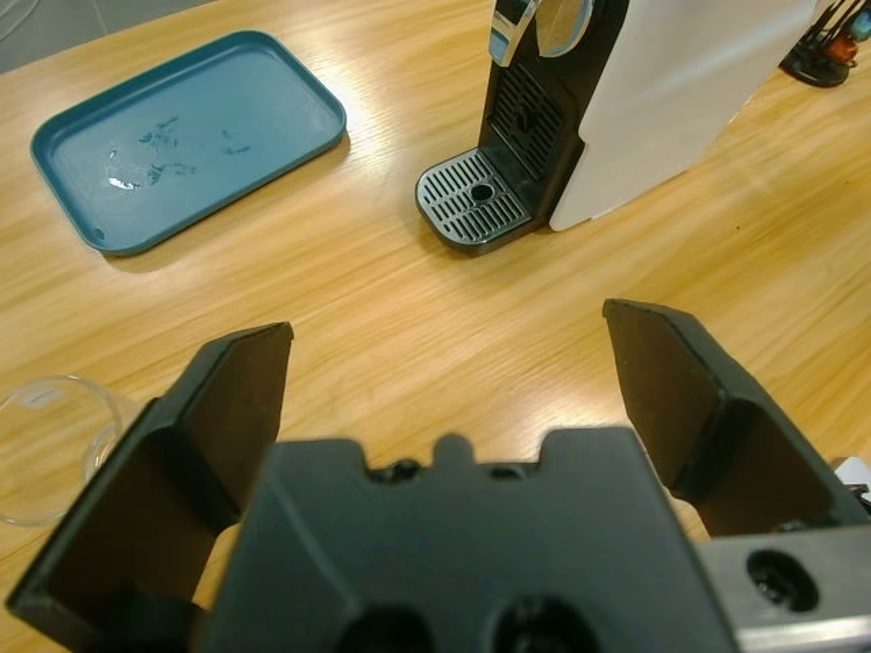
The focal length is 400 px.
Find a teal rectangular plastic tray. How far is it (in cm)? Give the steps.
Position in the image: (138, 162)
Endpoints: (62, 204), (306, 69)
Size in pixels = √((306 - 62)² + (204 - 69)²) = 279 px
Actual size ≈ 24.0 cm
Depth = focal length · actual size / size in pixels = 400 · 24.0 / 279 = 34.4 cm
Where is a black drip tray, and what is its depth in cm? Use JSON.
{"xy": [467, 200], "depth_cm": 32.9}
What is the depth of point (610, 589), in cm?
4.1
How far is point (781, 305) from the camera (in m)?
0.350
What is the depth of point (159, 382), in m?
0.284
